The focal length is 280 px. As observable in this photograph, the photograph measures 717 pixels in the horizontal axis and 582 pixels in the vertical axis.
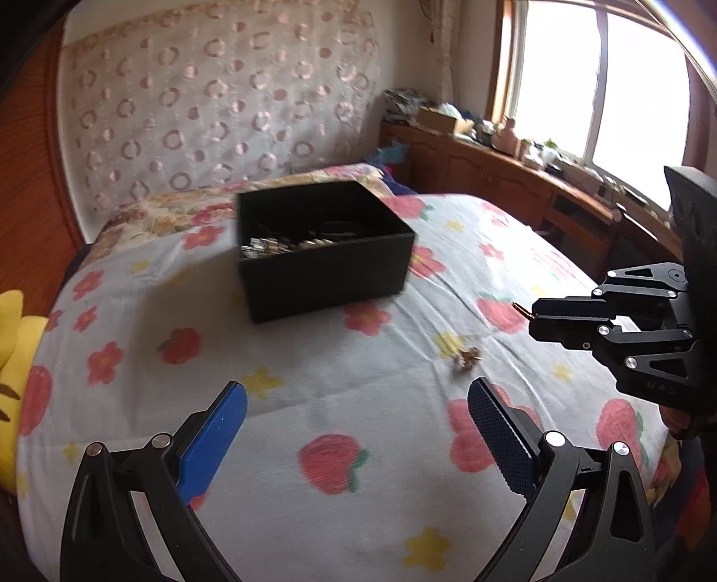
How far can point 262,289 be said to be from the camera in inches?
6.82

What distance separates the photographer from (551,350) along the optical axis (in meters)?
0.19

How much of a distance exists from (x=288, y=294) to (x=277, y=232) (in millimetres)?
108

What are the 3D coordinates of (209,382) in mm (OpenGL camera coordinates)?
(-95, -50, -154)

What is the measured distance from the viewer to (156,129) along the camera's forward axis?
117.2 cm

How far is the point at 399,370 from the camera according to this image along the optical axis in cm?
17.5

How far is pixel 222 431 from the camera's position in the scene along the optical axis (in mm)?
84

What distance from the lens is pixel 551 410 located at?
0.15 metres

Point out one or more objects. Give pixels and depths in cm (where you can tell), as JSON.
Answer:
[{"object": "yellow plush toy", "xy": [14, 340]}, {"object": "wooden cabinet", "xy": [516, 179], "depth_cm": 113.0}, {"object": "black open box", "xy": [323, 251], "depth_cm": 17.2}, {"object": "bedspread", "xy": [314, 403], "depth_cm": 15.3}]

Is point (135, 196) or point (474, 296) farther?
point (135, 196)

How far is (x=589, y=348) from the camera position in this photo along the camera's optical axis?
11.3 cm

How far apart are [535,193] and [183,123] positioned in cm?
213.3

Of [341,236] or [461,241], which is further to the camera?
[461,241]

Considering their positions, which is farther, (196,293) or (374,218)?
(374,218)

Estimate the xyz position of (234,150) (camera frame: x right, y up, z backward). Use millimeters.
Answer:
(-873, 1086, -1577)

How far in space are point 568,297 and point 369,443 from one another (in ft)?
0.50

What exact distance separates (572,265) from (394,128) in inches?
77.67

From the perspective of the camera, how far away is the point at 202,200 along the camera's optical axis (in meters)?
1.01
